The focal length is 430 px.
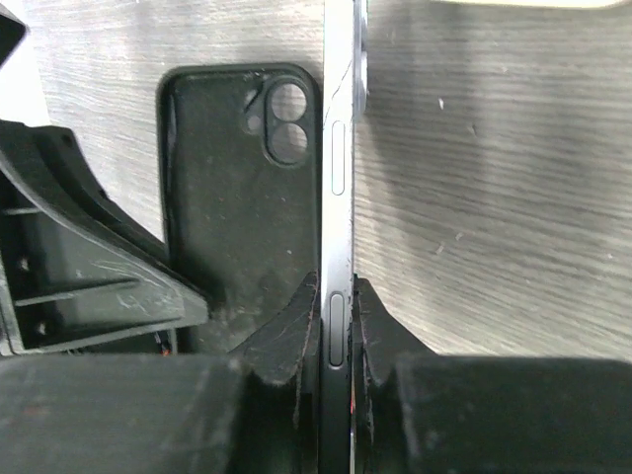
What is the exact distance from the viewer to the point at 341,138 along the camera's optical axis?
102mm

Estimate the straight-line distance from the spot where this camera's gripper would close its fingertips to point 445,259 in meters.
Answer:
0.048

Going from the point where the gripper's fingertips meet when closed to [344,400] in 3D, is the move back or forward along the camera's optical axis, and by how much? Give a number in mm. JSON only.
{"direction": "back", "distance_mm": 51}

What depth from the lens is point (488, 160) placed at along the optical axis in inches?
5.64

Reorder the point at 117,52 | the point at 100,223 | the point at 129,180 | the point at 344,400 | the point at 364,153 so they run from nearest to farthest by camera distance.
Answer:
the point at 344,400
the point at 364,153
the point at 100,223
the point at 117,52
the point at 129,180

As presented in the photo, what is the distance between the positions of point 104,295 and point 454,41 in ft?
0.603

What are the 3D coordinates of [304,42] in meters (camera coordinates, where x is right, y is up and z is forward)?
(-0.005, 0.087, 0.191)

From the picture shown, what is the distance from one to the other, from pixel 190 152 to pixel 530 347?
0.175m

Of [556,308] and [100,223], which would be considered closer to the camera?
[556,308]

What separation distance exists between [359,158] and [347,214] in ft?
0.289

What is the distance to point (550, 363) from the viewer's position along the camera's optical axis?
33mm

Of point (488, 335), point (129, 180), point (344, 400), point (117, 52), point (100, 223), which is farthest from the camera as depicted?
point (129, 180)

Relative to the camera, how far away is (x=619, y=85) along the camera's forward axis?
0.110m

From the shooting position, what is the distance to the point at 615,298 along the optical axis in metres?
0.125

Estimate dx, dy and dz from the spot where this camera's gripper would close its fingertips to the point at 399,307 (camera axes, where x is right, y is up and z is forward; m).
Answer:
(0.030, -0.015, 0.043)

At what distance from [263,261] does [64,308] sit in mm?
93

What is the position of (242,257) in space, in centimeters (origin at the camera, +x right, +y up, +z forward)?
(-3.7, -1.0, 22.1)

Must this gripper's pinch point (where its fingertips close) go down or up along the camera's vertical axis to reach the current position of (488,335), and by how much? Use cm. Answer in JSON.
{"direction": "down", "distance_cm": 2.1}

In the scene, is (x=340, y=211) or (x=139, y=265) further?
(x=139, y=265)

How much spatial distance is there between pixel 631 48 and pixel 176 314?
20.0 cm

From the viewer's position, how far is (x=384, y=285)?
0.195m

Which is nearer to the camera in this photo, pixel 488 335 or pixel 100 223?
pixel 488 335

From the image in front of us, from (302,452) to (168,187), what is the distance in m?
0.170

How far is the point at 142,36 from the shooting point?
0.298 meters

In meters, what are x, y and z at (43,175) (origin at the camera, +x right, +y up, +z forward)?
(-0.119, 0.027, 0.195)

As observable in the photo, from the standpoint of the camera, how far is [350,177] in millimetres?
102

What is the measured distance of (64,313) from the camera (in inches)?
8.10
